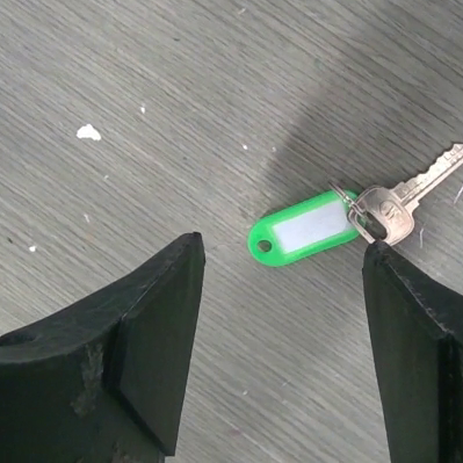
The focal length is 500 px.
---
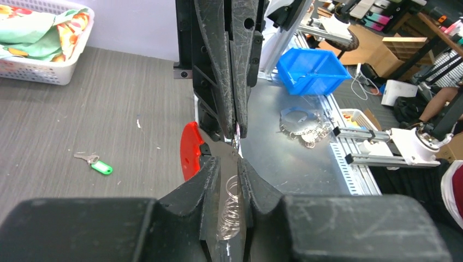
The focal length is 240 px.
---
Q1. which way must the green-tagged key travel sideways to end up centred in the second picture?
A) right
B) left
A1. A

